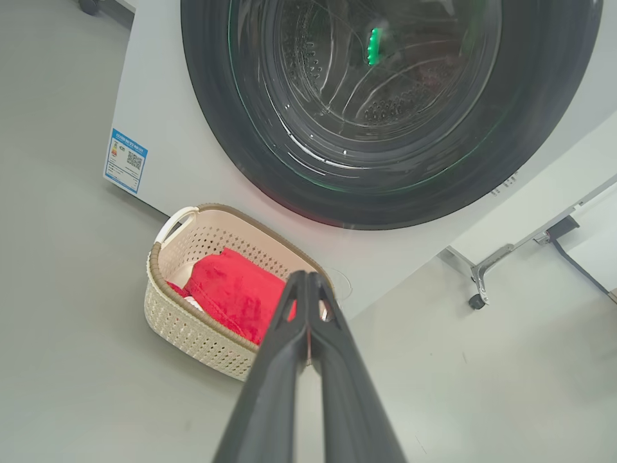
What distance separates pixel (431, 146) from the camera? [centimetres] Answer in a sentence.
The estimated depth of pixel (431, 146) from the camera is 45.9 centimetres.
I'm wondering how far pixel (186, 354) is from pixel (276, 222). [centimetres] Answer in a sentence.
Between pixel (276, 222) and pixel (186, 354), the distance is 25.8 centimetres.
More than 19 centimetres between the camera and pixel (186, 354)? Return a boolean.
True
Looking at this photo, is pixel (3, 296) or pixel (276, 222) farther from where the picture was taken? Answer in a sentence.
Between pixel (3, 296) and pixel (276, 222), the object deeper in the scene is pixel (276, 222).
